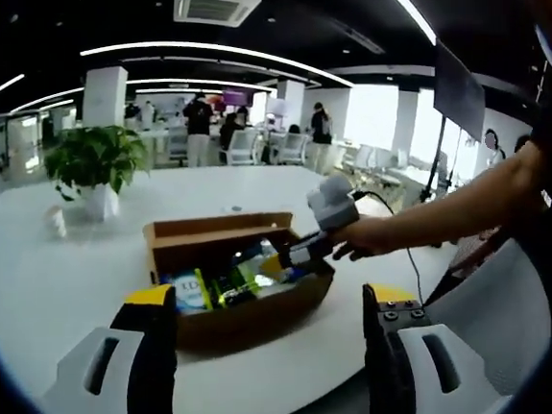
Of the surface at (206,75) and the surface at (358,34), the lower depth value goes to the surface at (358,34).
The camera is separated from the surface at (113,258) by 0.35m.
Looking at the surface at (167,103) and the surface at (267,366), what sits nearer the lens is the surface at (267,366).
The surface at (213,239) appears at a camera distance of 0.36m.
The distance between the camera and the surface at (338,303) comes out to 0.36m.
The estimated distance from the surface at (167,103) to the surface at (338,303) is 6.67m.
